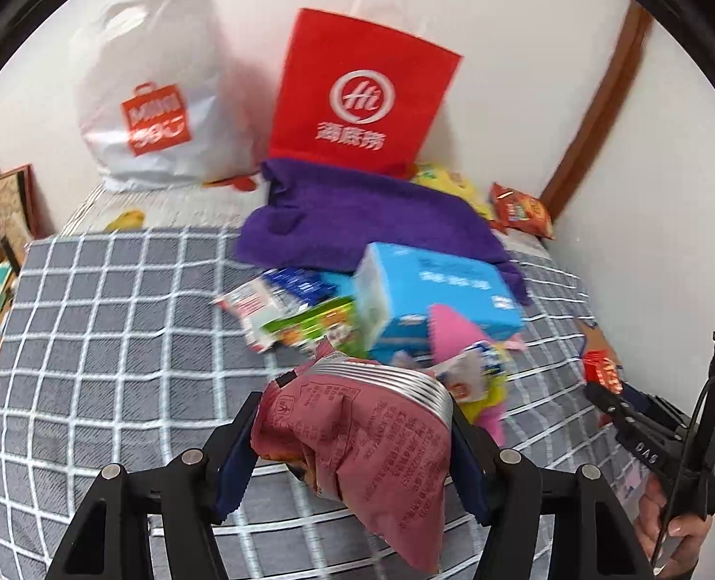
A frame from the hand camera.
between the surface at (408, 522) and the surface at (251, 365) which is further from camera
the surface at (251, 365)

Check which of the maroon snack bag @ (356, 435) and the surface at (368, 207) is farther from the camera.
the surface at (368, 207)

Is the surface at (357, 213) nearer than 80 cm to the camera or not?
yes

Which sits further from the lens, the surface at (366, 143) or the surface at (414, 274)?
the surface at (366, 143)

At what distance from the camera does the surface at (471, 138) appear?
54.6 cm

